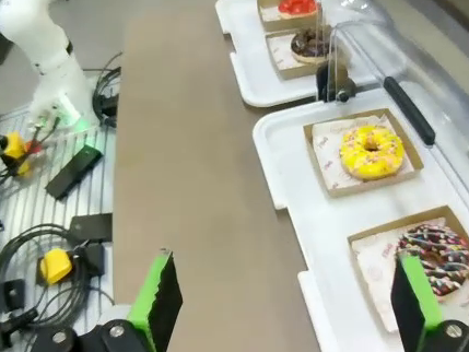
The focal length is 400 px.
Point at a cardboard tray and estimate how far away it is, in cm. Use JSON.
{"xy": [343, 191], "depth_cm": 53.3}
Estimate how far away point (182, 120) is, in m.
0.696
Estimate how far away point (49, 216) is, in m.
0.769
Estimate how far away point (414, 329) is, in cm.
10.3
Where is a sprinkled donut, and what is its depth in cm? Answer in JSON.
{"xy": [443, 251], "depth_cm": 42.5}
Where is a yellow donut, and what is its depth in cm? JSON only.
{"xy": [372, 153], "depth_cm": 53.9}
